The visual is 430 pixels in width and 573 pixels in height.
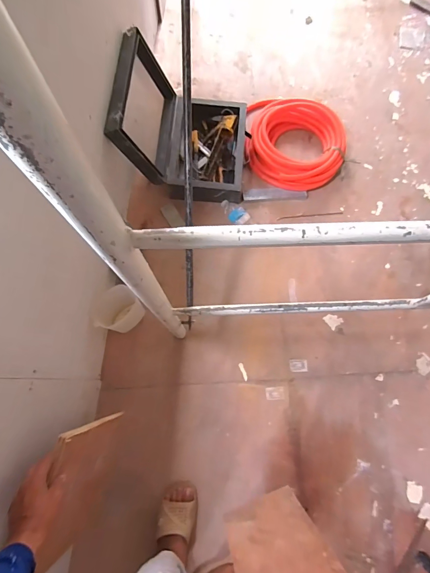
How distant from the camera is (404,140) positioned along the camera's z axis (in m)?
1.397

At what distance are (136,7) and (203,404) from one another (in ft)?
4.989

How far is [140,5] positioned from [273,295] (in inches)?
50.12

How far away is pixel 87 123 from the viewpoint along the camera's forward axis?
2.817 feet

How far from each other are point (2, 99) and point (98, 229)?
13.9 cm

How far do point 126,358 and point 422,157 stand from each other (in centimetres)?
147.6

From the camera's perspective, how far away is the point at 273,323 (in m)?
1.173

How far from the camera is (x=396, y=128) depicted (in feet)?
4.655

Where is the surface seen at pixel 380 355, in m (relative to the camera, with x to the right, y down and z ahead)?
(0.605, 0.252, 1.164)

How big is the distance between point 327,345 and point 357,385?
0.171 metres

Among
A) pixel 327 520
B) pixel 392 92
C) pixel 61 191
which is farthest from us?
pixel 392 92

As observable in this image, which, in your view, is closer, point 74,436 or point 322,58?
point 74,436

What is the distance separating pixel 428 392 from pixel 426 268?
474 mm

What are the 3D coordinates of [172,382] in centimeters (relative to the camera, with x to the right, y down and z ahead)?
(-15.0, 33.5, 111.1)

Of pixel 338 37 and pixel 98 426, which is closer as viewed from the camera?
pixel 98 426

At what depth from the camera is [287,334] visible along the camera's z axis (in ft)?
3.817

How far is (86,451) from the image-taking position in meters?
0.748

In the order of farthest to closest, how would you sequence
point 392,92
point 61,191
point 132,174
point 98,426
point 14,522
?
point 392,92 > point 132,174 > point 98,426 > point 14,522 > point 61,191

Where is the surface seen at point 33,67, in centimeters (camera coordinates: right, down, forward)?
(-9.1, -11.0, 15.9)

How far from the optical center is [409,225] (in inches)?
13.97

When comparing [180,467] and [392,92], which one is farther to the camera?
[392,92]

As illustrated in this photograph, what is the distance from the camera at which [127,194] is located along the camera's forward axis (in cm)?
128.2

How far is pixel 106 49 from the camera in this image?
3.145ft
